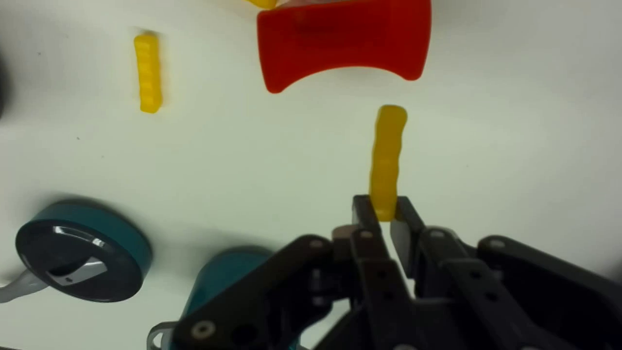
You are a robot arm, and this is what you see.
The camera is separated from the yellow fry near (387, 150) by 15.7 cm.
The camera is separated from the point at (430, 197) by 29.6 cm.
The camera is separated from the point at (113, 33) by 23.2 cm.
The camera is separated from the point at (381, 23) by 15.9 cm.
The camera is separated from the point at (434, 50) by 22.5 cm.
